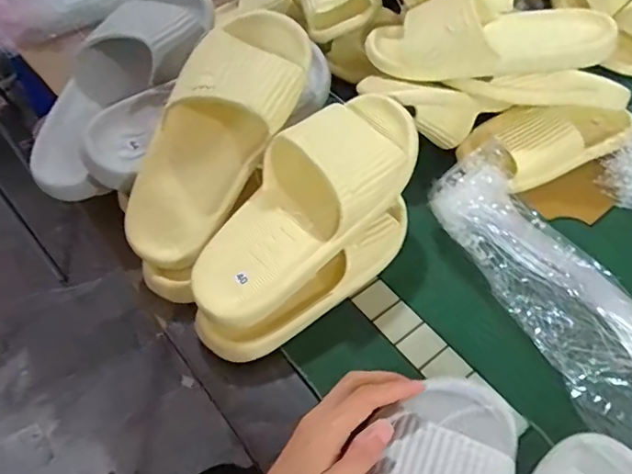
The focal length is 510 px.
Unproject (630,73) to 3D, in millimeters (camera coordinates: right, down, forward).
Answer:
(460, -238, 745)

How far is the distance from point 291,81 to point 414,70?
0.215 metres

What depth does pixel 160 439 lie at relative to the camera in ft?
3.790

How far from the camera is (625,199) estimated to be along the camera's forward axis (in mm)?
587

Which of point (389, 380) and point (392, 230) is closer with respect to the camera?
point (389, 380)

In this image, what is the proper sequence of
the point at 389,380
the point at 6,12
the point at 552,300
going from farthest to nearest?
the point at 6,12
the point at 552,300
the point at 389,380

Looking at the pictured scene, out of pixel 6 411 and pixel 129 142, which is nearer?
pixel 129 142

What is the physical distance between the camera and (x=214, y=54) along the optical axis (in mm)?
493

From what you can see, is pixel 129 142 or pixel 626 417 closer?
pixel 626 417

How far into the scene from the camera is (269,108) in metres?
0.480

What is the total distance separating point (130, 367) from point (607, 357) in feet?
3.541

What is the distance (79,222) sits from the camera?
1.608 meters

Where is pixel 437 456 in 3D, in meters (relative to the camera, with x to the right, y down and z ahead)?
(0.086, 0.154, 0.359)

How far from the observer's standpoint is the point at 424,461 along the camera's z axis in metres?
0.356

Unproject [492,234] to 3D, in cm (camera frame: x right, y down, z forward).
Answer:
(17.7, -0.2, 51.0)

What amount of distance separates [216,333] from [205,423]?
0.826 meters

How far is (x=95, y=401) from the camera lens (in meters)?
1.194

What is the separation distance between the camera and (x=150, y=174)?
1.585ft

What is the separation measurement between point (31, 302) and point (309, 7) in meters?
1.069

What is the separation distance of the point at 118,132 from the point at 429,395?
383 millimetres

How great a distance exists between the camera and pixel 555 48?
544mm

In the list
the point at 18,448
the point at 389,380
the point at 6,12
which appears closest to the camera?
the point at 389,380

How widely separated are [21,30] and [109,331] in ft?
2.472
